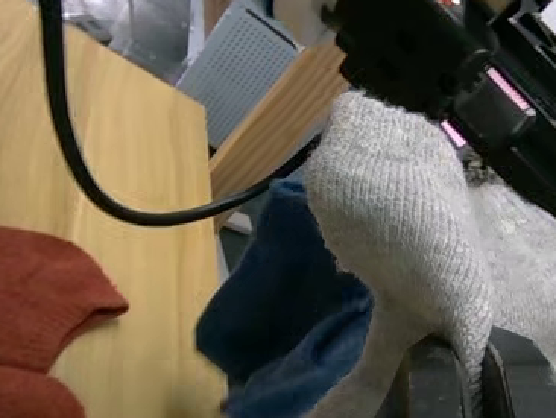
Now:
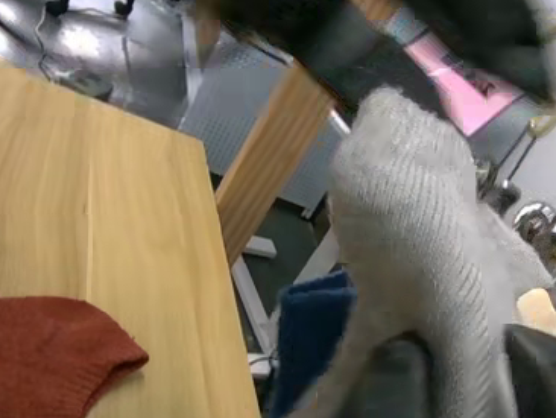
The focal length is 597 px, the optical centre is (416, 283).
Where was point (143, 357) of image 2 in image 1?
[123, 306]
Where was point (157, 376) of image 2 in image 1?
[132, 326]
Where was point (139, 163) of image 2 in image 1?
[140, 116]
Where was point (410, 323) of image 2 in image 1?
moved
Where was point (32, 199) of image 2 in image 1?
[31, 135]
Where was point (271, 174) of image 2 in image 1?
[271, 147]
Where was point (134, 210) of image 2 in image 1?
[130, 162]
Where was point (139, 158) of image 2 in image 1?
[140, 112]
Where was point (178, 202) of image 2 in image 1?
[173, 161]
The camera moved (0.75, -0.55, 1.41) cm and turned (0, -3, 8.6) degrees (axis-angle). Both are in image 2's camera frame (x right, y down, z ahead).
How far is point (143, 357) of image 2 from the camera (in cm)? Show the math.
Same point in image 1: (123, 306)
Lens distortion: small
With the camera's turn undone = (123, 306) rotated by (0, 3, -8.6) degrees = (167, 346)
Parallax in x = 167 - 143 = 24 px
Pixels from centre = 167 - 416 = -249 px
Depth = (focal length * move right - pixels from centre * move ahead) / parallax = (597 * 0.75 - (-249) * 1.41) / 24 = (447.75 - (-351.09)) / 24 = 798.84 / 24 = 33.3 cm
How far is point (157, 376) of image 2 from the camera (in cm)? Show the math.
Same point in image 1: (132, 326)
Lens distortion: small
With the camera's turn undone = (132, 326) rotated by (0, 3, -8.6) degrees = (179, 364)
Parallax in x = 179 - 157 = 22 px
Pixels from centre = 179 - 416 = -237 px
Depth = (focal length * move right - pixels from centre * move ahead) / parallax = (597 * 0.75 - (-237) * 1.41) / 22 = (447.75 - (-334.17)) / 22 = 781.92 / 22 = 35.5 cm
